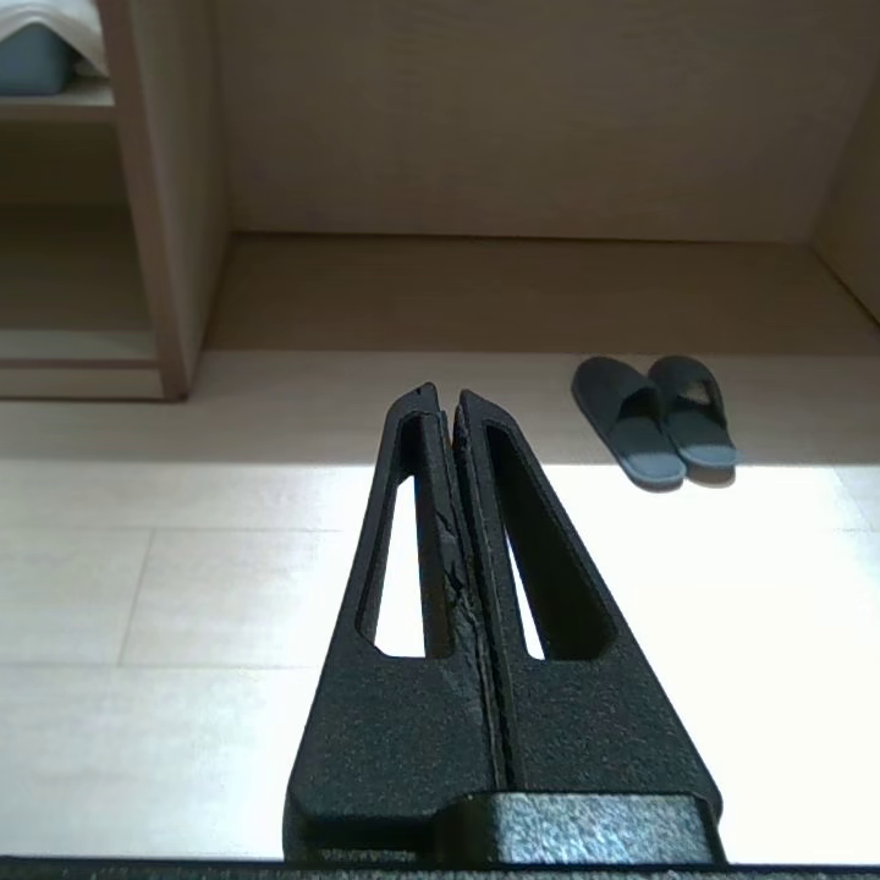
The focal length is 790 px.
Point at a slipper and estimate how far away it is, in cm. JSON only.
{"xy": [620, 399], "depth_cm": 111.4}
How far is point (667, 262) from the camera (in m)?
1.521
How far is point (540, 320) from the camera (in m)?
1.358
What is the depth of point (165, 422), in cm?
113.4
